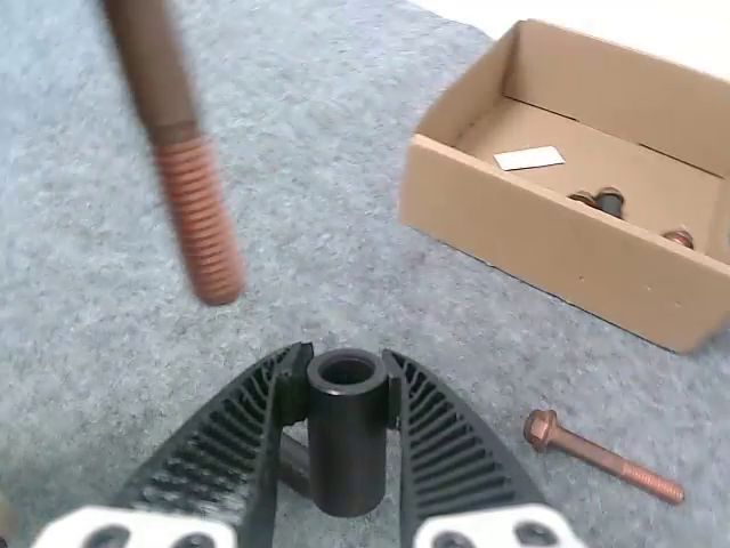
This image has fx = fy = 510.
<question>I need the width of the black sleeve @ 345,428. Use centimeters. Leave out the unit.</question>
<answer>1.9</answer>
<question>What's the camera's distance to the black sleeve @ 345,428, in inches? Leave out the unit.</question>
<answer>4.7</answer>
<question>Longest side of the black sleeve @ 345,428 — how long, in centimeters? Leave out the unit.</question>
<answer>4.3</answer>
